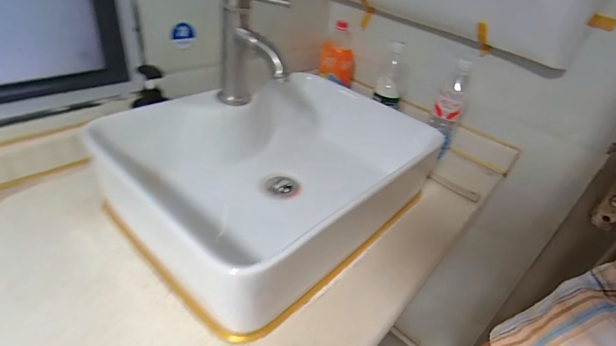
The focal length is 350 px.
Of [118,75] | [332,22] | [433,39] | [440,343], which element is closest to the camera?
[118,75]

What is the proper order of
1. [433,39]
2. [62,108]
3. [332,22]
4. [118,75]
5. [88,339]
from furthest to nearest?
1. [332,22]
2. [433,39]
3. [118,75]
4. [62,108]
5. [88,339]

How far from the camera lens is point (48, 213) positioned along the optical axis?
52.3cm

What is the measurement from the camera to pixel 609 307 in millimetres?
237

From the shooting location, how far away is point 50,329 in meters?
0.398

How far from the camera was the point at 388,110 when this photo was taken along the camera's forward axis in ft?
2.223

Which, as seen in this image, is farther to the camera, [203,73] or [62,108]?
[203,73]

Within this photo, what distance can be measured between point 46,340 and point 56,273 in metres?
0.094

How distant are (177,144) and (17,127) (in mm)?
229

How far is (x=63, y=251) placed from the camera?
1.577 ft

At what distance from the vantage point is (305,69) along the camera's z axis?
0.936m

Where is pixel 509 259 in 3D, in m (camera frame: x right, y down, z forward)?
(0.549, 0.233, 0.916)

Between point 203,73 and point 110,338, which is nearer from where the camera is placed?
point 110,338

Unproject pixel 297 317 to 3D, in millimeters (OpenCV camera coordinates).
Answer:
(-10, 175, 428)

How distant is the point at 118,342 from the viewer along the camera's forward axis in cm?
39.2

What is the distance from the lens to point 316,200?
2.159 ft

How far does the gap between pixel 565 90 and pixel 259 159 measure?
1.958 feet

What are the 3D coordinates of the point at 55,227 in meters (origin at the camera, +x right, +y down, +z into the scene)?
(-0.347, 0.074, 0.507)

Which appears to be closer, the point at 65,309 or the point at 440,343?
the point at 65,309

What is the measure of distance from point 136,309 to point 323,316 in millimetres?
220

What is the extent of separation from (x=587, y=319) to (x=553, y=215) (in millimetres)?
704

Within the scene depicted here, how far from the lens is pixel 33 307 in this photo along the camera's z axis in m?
0.418

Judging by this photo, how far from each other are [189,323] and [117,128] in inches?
11.48
